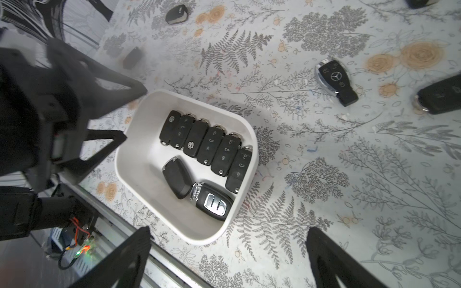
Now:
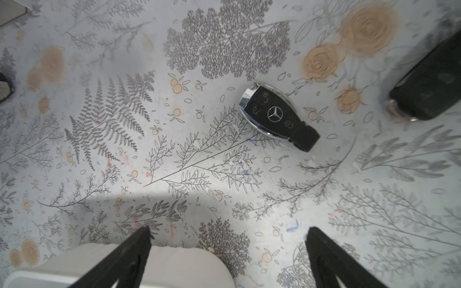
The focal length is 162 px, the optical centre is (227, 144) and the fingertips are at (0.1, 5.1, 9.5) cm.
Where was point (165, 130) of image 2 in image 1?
[261, 68]
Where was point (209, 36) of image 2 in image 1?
[316, 28]
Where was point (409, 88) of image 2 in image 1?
[430, 89]
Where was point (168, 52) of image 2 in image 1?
[286, 29]
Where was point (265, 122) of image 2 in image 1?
[327, 78]
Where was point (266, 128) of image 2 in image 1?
[326, 82]
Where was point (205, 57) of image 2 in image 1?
[308, 38]
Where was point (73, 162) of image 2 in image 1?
[196, 66]
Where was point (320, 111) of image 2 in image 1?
[365, 90]
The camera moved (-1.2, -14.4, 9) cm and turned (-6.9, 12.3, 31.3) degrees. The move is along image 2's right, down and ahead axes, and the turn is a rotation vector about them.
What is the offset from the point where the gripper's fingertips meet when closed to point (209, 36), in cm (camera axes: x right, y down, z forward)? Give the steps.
Match in image 1: (316, 28)
Lens distortion: small, but non-square pixels can throw off triangulation
Estimated depth ≈ 16.6 cm
Right of the camera ≈ -1.9 cm
Down from the camera ≈ -10.3 cm
From the fingertips = (right, down, depth) − fingertips = (-1.9, -10.3, 16.6) − (0.1, 5.1, 9.5) = (-2.0, -15.4, 7.1) cm
Between the fingers? no
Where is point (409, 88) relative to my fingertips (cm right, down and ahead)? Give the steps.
Match in image 1: (430, 89)
Lens distortion: small
With the camera's turn undone = (430, 89) rotated by (6.9, -12.3, -31.3) degrees = (319, -1)
Shift in x = 319 − 409 = -90 px
Pixels from centre = 319 − 227 = 92 px
Depth = (focal length × move right − pixels from centre × move ahead) ÷ shift = (162 × (-1.2) − 92 × 9) ÷ (-90) = (-194.4 − 828) ÷ (-90) = -1022.4 ÷ (-90) = 11.4 cm
Right of the camera ≈ 12.8 cm
Down from the camera ≈ -3.7 cm
From the fingertips = (right, down, depth) − fingertips = (12.8, -3.7, 11.4) − (0.1, 5.1, 9.5) = (12.7, -8.8, 1.9) cm
Between the fingers? no
